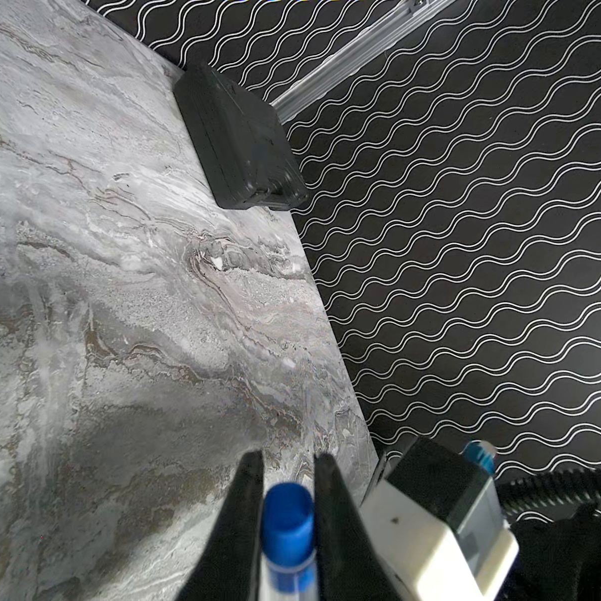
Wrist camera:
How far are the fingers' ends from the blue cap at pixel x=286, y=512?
0.9 inches.
